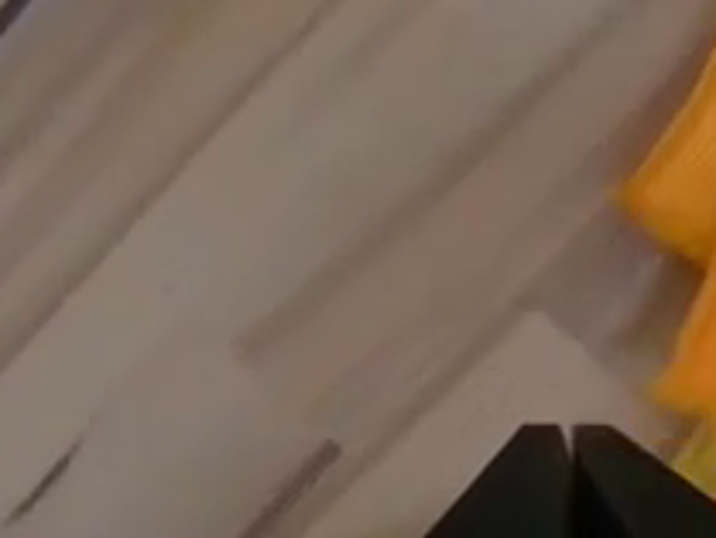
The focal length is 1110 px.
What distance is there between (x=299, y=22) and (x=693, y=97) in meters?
0.079

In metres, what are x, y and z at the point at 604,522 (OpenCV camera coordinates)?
(0.019, 0.019, 0.081)

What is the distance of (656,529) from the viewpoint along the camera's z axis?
0.078 m

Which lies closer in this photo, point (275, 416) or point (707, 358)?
point (707, 358)

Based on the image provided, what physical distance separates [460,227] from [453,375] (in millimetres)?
31

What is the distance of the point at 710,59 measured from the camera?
218 millimetres

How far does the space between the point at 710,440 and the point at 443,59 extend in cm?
9.6

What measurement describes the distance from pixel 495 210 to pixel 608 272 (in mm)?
27

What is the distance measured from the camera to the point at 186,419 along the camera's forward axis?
0.238m

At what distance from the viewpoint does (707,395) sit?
21.2 cm

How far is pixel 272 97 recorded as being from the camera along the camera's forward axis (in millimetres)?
225

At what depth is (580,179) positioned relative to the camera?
224mm

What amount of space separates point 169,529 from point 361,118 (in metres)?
0.097

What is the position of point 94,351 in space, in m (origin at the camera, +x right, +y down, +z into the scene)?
(-0.054, 0.017, 0.236)

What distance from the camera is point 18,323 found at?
236 mm

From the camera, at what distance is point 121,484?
241 mm

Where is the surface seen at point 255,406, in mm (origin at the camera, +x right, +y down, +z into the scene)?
(-21, 29, 237)

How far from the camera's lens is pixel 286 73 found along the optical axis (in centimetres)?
22.4

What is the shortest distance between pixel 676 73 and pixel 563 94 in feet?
0.076
